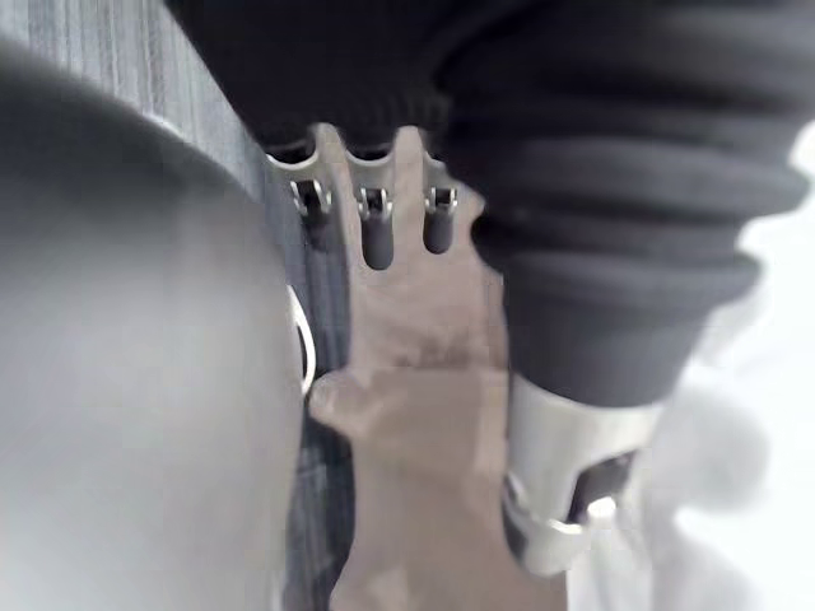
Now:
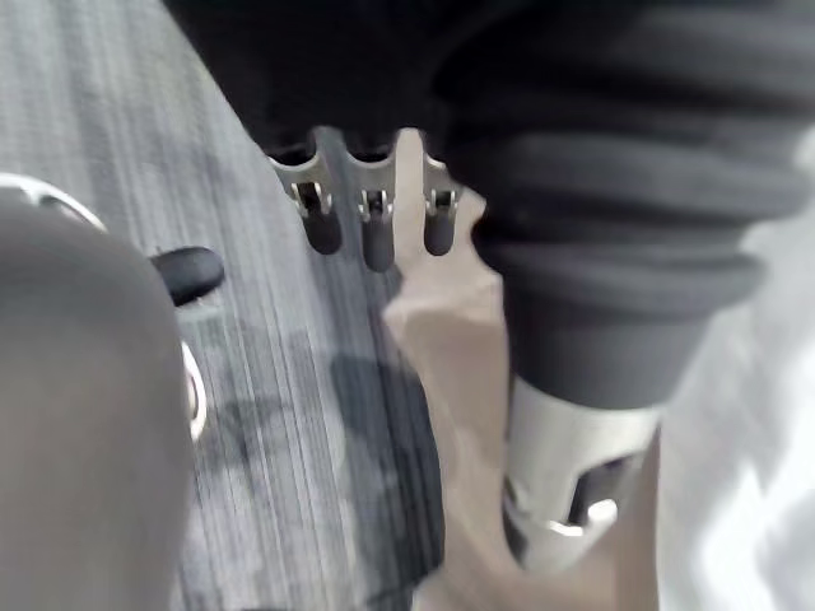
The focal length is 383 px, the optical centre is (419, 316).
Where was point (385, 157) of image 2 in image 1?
on the gripper
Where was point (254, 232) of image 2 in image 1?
hidden
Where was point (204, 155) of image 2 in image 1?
hidden
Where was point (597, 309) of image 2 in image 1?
on the gripper
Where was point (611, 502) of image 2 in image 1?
on the gripper
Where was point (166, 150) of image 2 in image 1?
hidden
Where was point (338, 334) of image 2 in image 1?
hidden
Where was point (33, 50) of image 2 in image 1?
out of view
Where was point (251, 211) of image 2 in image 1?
hidden
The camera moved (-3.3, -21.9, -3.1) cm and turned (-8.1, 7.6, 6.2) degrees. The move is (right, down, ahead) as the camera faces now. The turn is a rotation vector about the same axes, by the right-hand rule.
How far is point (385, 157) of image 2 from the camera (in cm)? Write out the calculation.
In image 1: it moves with the camera, so can't triangulate
Depth by eye ~ 12.9 cm
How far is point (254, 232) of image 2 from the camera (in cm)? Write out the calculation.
In image 1: hidden, so can't triangulate
Depth by eye ~ 60.3 cm
